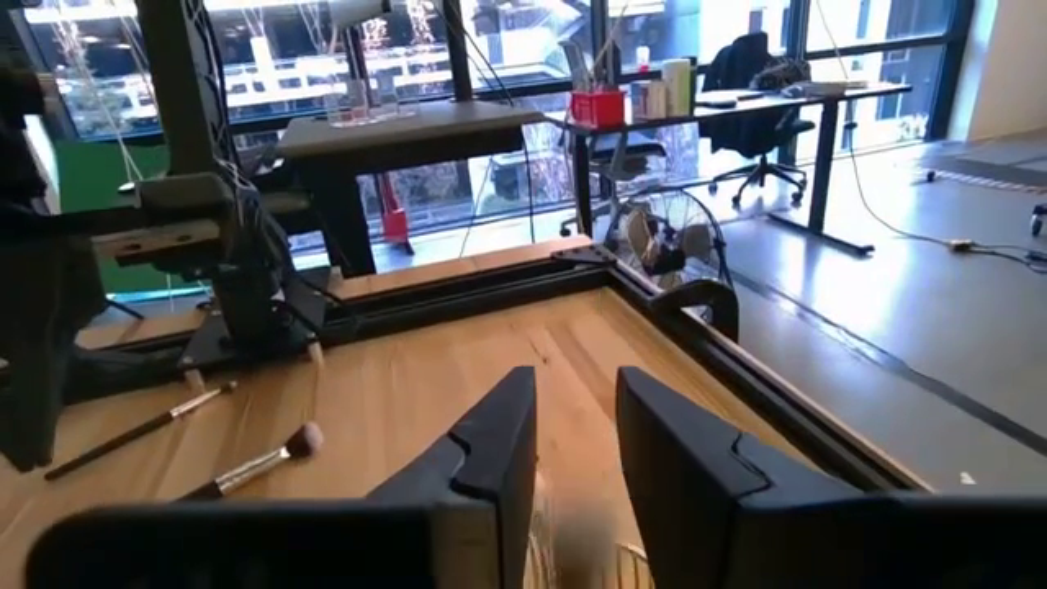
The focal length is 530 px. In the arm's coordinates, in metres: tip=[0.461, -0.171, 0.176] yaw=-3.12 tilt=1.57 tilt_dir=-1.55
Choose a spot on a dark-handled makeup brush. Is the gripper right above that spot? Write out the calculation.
Dark-handled makeup brush: at (303, 444)
Where the gripper would land: below the image
Gap right in the image: about -0.191 m
Gap up in the image: about 0.218 m
Image right, in the arm's axes = (cos(yaw), sin(yaw)) = (cos(-3.12), sin(-3.12)) = (-1.000, -0.022)
Image up, in the arm's axes = (-sin(yaw), cos(yaw)) = (0.022, -1.000)
Move = gap right * image right + gap up * image up = -0.191 * (-1.000, -0.022) + 0.218 * (0.022, -1.000) = (0.196, -0.214) m
New position = tip + move = (0.461, -0.171) + (0.196, -0.214) = (0.657, -0.385) m
Distance to move = sqrt(0.196^2 + (-0.214)^2) = 0.290 m
Lined up (within 0.02 m)? 0.290 >= 0.02, so no
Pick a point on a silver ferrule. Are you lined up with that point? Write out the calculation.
Silver ferrule: at (238, 476)
Where the gripper would land: below the image
Gap right in the image: about -0.228 m
Gap up in the image: about 0.194 m
Image right, in the arm's axes = (cos(yaw), sin(yaw)) = (cos(-3.12), sin(-3.12)) = (-1.000, -0.022)
Image up, in the arm's axes = (-sin(yaw), cos(yaw)) = (0.022, -1.000)
Move = gap right * image right + gap up * image up = -0.228 * (-1.000, -0.022) + 0.194 * (0.022, -1.000) = (0.232, -0.189) m
New position = tip + move = (0.461, -0.171) + (0.232, -0.189) = (0.693, -0.360) m
Distance to move = sqrt(0.232^2 + (-0.189)^2) = 0.299 m
Lined up (within 0.02 m)? 0.299 >= 0.02, so no
